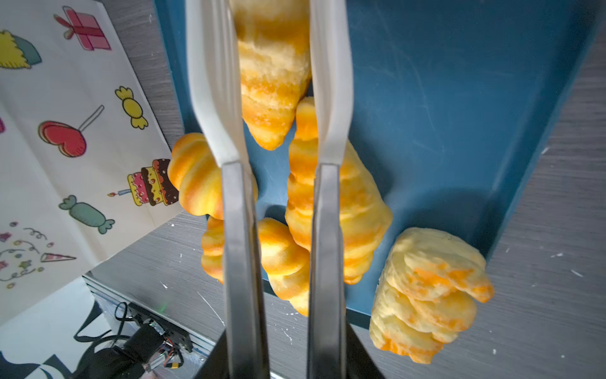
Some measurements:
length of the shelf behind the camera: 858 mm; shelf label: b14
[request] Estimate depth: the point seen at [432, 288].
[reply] 14.1 centimeters
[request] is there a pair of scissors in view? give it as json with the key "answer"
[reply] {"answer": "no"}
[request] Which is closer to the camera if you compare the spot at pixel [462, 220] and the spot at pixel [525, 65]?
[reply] the spot at pixel [525, 65]
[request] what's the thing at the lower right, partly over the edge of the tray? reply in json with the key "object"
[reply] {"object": "a golden croissant-like bread roll"}
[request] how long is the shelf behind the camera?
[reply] the shelf is 858 mm long.
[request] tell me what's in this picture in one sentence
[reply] a gripper with two pale fingers hangs over a blue tray of golden croissant-like rolls, next to some white paper printed with sweets and cake on a grey wood-look surface.
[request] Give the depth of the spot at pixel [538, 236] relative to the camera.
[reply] 14.7 centimeters
